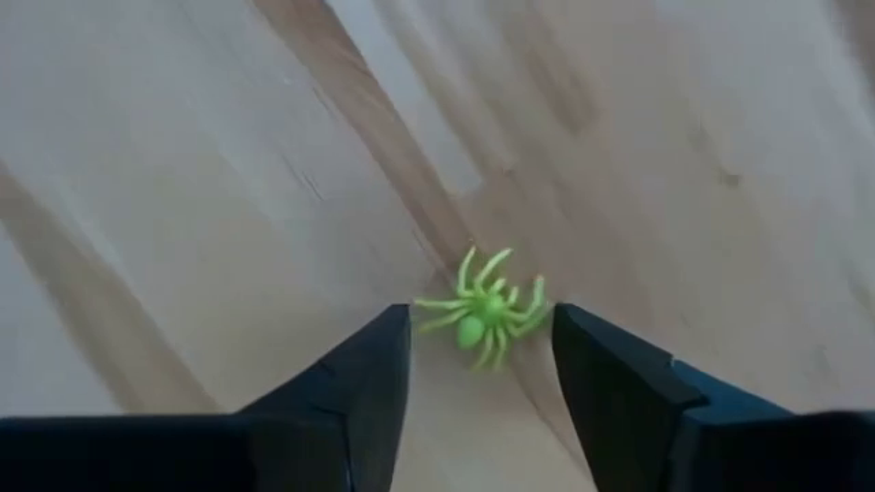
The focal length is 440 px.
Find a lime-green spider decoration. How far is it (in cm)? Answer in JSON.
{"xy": [481, 315], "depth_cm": 11.3}
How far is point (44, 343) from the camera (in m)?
0.13
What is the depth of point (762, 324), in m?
0.11
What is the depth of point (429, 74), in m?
0.10
